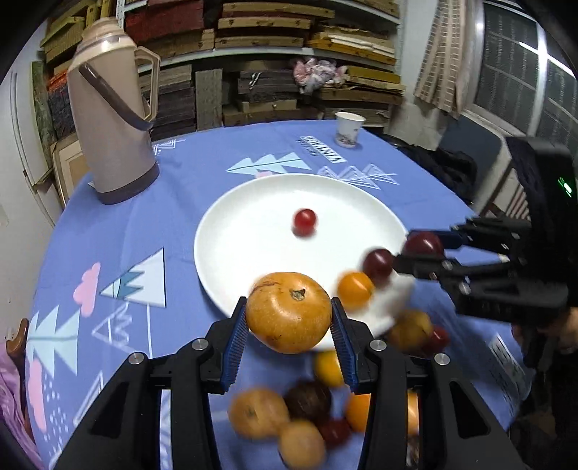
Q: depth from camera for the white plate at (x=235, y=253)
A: It's roughly 254 millimeters from the lens.
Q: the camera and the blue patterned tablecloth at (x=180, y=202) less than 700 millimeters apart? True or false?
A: True
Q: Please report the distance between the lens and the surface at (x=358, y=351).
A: 75 millimeters.
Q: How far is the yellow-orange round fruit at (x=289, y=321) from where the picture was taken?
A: Depth: 94 millimeters.
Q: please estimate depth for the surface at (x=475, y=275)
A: Maybe 101 millimeters.
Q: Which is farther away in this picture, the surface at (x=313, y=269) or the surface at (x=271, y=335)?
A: The surface at (x=313, y=269), it's more distant.
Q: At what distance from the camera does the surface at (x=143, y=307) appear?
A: Roughly 204 millimeters.
